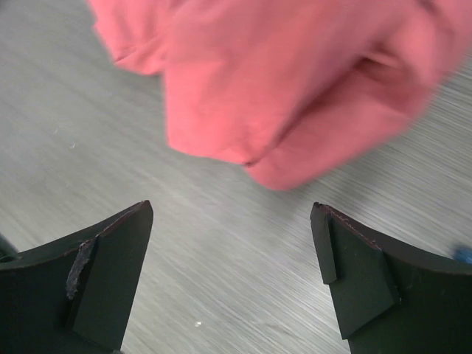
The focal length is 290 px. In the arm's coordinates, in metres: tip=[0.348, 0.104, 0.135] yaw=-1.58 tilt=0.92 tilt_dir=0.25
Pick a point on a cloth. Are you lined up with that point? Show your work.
Cloth: pixel (284, 88)
Spot straight below the gripper: (276, 197)
Offset right in the picture ≈ 0.015 m
Offset up in the picture ≈ 0.083 m
Picture right, in the arm's axes = (cos(yaw), sin(yaw)) = (cos(-1.58), sin(-1.58)) = (-0.009, -1.000)
Picture up, in the arm's axes = (-sin(yaw), cos(yaw)) = (1.000, -0.009)
Move = offset right * picture right + offset up * picture up = 0.015 * (-0.009, -1.000) + 0.083 * (1.000, -0.009) = (0.083, -0.016) m
New position = tip + move = (0.348, 0.104) + (0.083, -0.016) = (0.431, 0.088) m
Length of the move = sqrt(0.083^2 + (-0.016)^2) = 0.085 m
Lined up (within 0.02 m)? 0.085 >= 0.02, so no
